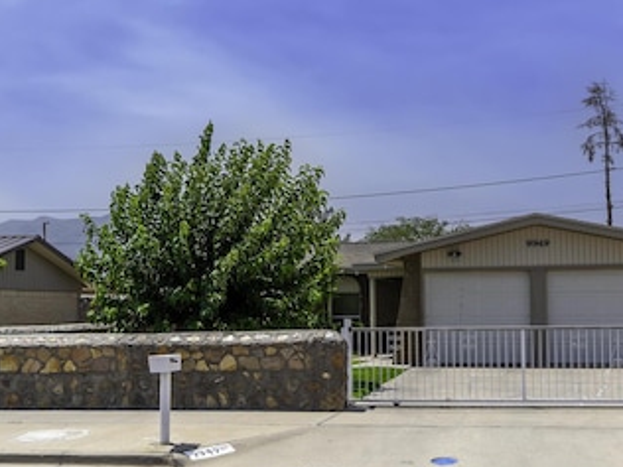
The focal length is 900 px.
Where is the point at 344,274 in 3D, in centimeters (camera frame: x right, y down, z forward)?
(111, 140, 3021)

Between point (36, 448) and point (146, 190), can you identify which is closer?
point (36, 448)

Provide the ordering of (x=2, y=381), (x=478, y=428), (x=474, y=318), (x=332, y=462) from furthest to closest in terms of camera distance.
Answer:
1. (x=474, y=318)
2. (x=2, y=381)
3. (x=478, y=428)
4. (x=332, y=462)

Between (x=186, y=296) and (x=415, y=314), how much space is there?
9.41 m

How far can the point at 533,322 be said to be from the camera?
23020 mm

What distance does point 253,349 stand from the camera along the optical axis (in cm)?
1352

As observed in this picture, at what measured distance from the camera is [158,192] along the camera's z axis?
1768 cm

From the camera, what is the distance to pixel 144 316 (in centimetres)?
1651

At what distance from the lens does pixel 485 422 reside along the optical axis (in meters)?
11.9

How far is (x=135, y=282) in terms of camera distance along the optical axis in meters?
16.7

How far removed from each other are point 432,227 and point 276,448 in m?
60.9

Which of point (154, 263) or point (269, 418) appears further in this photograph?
point (154, 263)

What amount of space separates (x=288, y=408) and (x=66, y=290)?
25203 mm

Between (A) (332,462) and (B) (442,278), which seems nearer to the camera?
(A) (332,462)

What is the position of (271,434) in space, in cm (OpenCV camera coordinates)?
(-50, 254, 1130)

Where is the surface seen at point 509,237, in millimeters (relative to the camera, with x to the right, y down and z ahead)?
(5265, 101, 23425)

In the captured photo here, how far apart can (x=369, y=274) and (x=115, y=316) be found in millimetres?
13154

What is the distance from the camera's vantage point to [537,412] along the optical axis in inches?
495

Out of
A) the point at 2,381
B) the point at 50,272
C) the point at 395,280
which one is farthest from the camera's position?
the point at 50,272

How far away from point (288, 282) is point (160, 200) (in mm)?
2919

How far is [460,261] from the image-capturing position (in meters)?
23.7

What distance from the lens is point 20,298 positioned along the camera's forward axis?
109ft

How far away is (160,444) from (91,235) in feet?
26.8
